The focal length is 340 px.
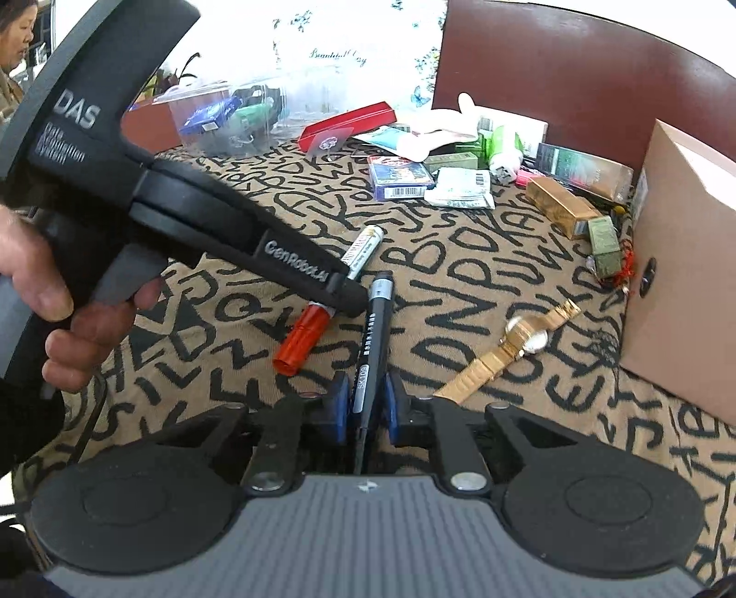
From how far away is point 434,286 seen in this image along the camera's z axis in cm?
22.3

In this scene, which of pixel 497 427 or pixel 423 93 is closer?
pixel 497 427

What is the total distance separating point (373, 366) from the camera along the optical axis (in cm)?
14.0

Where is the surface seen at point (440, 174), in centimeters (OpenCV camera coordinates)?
(6.9, -12.8, 31.5)

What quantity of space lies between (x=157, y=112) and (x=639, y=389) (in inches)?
29.64

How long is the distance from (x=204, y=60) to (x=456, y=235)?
46.84 inches

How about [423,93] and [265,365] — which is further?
[423,93]

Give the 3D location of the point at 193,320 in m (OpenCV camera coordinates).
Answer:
(-0.110, 0.010, 0.194)

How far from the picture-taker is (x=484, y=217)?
11.39 inches

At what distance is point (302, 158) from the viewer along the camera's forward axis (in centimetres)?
41.1

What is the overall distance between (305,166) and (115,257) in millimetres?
334

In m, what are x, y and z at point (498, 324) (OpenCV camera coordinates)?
(0.077, 0.012, 0.197)

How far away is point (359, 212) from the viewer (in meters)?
0.30

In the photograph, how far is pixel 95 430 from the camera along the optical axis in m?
0.13

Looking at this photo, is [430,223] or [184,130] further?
[184,130]

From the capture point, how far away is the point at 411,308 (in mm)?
209

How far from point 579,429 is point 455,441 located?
11.2 centimetres

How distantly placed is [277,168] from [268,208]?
0.12m

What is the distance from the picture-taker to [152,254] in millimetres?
110

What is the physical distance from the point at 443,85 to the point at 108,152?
507 millimetres

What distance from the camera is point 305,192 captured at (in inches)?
13.25

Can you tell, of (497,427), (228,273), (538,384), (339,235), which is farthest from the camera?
(339,235)

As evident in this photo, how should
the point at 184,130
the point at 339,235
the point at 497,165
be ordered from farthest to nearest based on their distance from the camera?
the point at 184,130 → the point at 497,165 → the point at 339,235
